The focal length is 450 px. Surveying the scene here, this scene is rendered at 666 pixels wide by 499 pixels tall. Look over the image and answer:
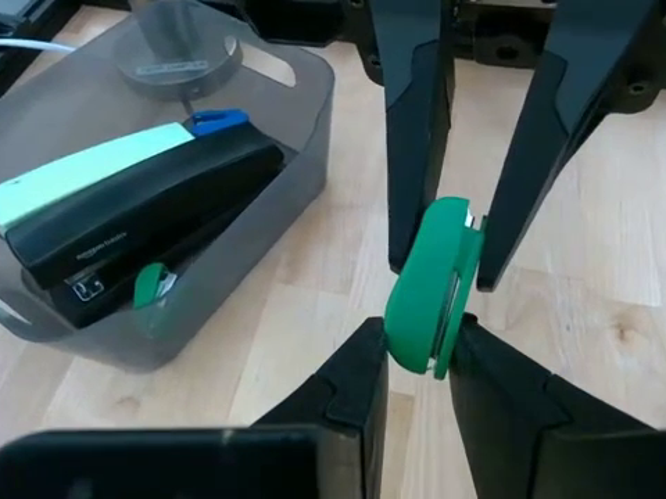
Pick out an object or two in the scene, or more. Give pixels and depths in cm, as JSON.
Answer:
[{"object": "small green stapler remover", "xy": [429, 283], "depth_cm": 9.2}]

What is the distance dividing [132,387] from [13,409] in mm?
60

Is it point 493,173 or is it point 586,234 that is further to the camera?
point 493,173

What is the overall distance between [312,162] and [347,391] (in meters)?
0.212

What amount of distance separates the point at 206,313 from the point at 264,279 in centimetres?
4.0

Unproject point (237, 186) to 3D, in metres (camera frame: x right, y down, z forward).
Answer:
(-0.054, -0.036, 0.266)

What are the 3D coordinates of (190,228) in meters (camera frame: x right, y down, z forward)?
(-0.080, -0.012, 0.262)

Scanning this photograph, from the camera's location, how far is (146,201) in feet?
0.785

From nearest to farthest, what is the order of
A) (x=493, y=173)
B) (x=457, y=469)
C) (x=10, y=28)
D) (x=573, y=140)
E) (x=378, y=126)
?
(x=573, y=140) < (x=457, y=469) < (x=493, y=173) < (x=378, y=126) < (x=10, y=28)

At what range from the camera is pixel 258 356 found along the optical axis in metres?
0.251

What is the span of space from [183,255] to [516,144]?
22.0cm

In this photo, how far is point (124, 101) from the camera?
321mm

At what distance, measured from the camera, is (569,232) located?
0.909 feet

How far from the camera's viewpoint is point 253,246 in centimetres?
25.2

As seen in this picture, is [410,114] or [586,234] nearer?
[410,114]

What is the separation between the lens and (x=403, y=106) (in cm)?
10.1

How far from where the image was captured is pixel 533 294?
0.846ft

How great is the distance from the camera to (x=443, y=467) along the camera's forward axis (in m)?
0.216
